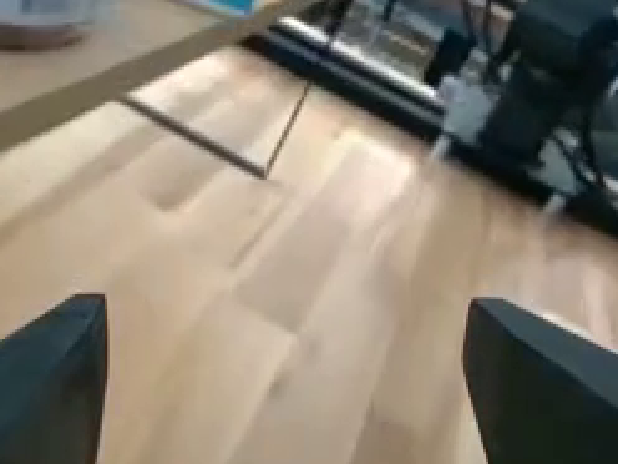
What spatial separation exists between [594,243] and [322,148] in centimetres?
25.1

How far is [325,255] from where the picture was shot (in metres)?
0.48

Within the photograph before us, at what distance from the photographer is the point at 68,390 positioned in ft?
0.27

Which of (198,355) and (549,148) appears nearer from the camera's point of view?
(198,355)

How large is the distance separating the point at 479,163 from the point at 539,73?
9.0cm

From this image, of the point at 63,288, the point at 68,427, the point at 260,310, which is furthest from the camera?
the point at 260,310

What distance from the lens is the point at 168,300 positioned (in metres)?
0.38

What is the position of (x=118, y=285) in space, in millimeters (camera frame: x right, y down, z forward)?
(-89, 25, 370)

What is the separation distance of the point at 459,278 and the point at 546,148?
258 millimetres

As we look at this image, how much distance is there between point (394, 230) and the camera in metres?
0.55

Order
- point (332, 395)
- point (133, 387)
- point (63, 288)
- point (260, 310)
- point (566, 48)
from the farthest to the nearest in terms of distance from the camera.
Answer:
point (566, 48), point (260, 310), point (332, 395), point (63, 288), point (133, 387)

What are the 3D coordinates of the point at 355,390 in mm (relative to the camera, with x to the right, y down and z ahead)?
(20, 73, 383)

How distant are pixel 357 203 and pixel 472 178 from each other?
0.18 meters

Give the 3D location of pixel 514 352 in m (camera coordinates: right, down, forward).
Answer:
(0.023, 0.014, 0.095)

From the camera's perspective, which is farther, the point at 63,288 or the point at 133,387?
the point at 63,288

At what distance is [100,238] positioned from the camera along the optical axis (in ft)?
1.29

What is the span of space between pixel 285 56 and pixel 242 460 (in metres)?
0.50

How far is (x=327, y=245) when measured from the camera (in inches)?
19.31

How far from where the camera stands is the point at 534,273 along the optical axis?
23.36 inches

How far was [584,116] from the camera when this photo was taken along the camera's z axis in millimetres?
723

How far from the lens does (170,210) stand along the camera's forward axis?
444 millimetres

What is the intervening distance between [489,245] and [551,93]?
0.600ft

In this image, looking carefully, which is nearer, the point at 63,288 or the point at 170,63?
the point at 170,63
